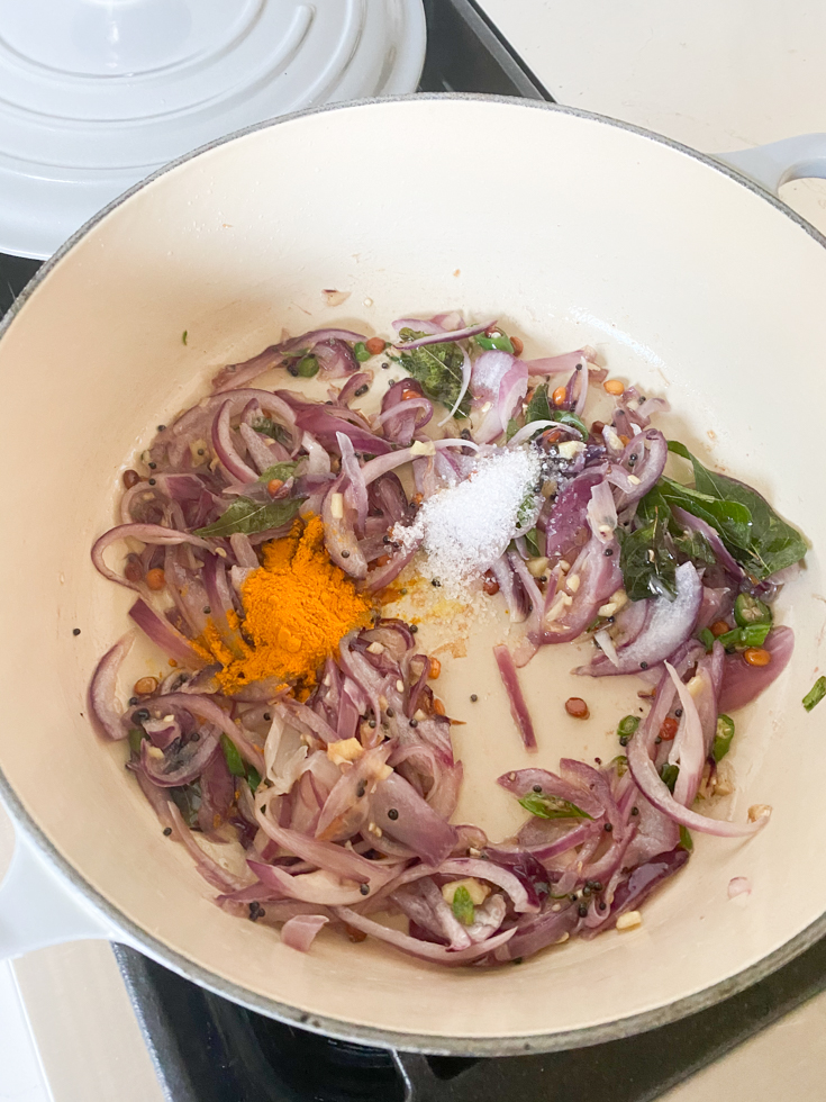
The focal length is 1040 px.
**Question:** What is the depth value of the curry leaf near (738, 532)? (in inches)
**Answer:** Estimated at 12.2 in.

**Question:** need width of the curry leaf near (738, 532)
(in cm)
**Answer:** Something like 1.8 cm.

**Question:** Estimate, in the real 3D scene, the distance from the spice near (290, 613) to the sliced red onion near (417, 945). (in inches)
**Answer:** ~3.7 in

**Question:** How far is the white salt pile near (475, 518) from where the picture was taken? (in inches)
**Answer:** About 12.5 in.

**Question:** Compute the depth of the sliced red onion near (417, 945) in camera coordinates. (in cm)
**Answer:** It's 26.3 cm away.

